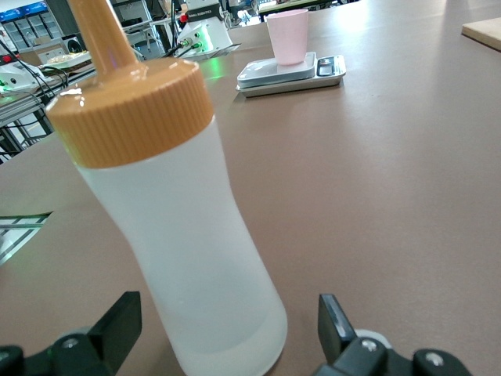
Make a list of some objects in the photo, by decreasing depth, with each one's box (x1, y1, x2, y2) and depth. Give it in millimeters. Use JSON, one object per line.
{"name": "silver kitchen scale", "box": [236, 52, 346, 97], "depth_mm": 551}
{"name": "pink cup", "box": [266, 9, 308, 65], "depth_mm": 532}
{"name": "clear plastic squeeze bottle", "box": [48, 0, 287, 376], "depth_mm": 87}

